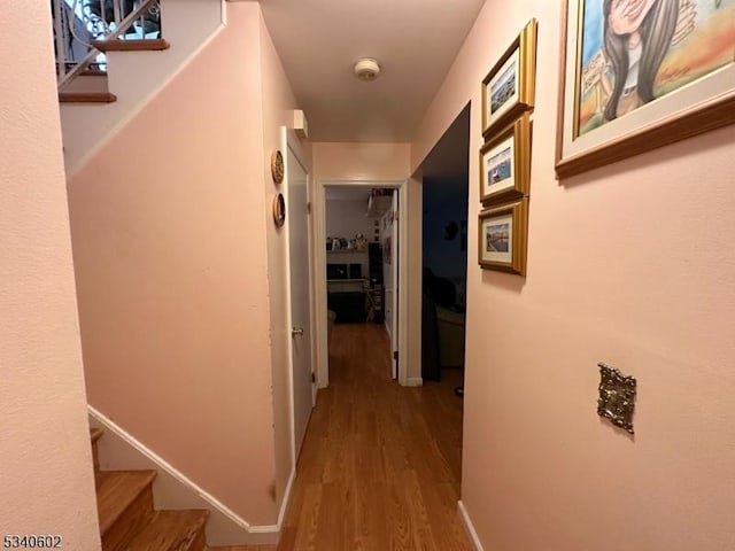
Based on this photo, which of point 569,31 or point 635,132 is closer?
point 635,132

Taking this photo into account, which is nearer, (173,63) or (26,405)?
(26,405)

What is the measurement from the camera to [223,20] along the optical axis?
4.14ft

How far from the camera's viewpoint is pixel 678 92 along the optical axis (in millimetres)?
512

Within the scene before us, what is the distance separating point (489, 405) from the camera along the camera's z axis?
1.29 m

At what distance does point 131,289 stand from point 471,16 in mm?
1906

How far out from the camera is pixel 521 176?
1005 millimetres

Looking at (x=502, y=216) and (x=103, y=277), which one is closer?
(x=502, y=216)

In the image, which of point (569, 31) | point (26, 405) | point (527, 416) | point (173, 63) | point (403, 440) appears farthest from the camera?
point (403, 440)

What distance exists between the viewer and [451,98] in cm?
172

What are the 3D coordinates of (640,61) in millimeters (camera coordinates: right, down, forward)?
(515, -404, 584)

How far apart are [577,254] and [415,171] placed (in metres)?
2.21

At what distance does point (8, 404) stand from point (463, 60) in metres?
1.93

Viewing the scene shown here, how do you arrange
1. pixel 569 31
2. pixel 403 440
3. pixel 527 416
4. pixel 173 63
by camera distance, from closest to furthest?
pixel 569 31 < pixel 527 416 < pixel 173 63 < pixel 403 440

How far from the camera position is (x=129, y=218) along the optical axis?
1341mm

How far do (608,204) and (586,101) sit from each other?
0.26 m

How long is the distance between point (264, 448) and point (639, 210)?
5.28 ft

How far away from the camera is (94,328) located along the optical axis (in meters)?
1.38

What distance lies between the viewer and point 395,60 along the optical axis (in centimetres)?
166

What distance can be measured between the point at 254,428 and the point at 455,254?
212 inches

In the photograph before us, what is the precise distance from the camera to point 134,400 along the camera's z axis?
1.43m

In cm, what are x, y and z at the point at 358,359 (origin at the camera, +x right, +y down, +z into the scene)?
(-11, 109, 400)

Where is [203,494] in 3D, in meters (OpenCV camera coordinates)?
(-0.78, 1.04, 1.47)
